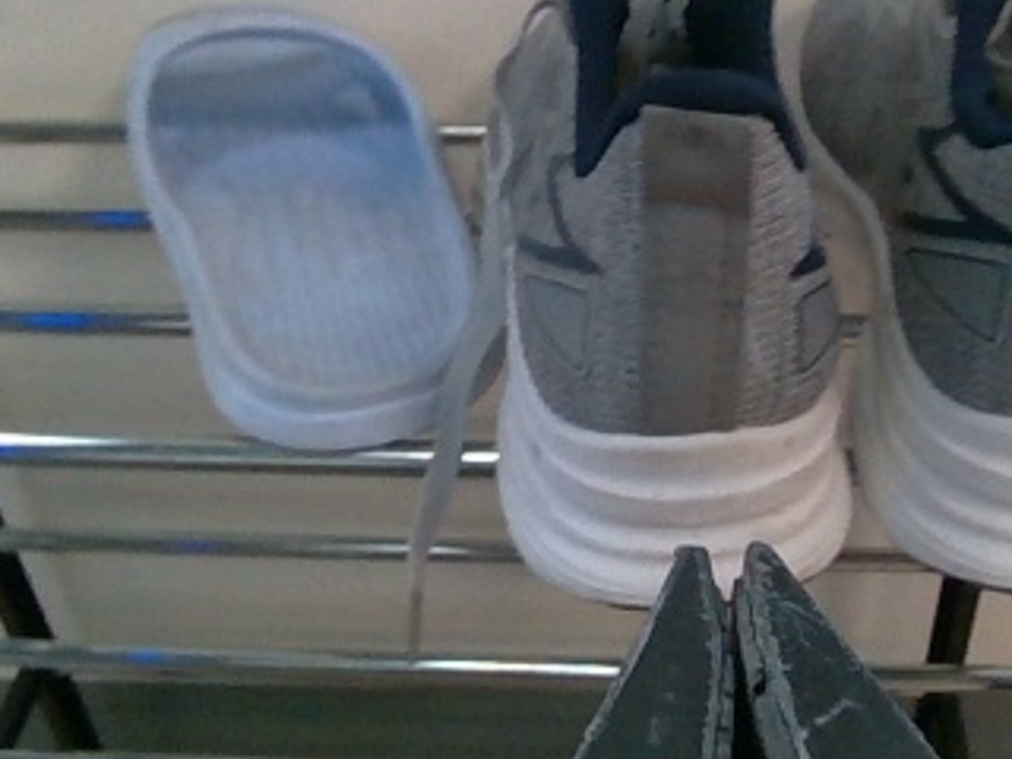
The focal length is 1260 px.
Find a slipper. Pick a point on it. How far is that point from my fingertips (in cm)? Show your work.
Where the fingertips would meet: pixel (726, 586), depth ≈ 10.0 cm
Slipper: pixel (305, 222), depth ≈ 38.4 cm
Forward = object depth - fingertip depth = 38.4 - 10.0 = 28.4 cm
Right of the fingertips ≈ -10.6 cm
Down from the fingertips ≈ -4.7 cm
Total distance = sqrt(forward^2 + right^2 + down^2) = sqrt(28.4^2 + (-10.6)^2 + (-4.7)^2) = 30.7 cm
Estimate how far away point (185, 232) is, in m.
0.360
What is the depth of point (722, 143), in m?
0.211
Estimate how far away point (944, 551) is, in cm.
26.3
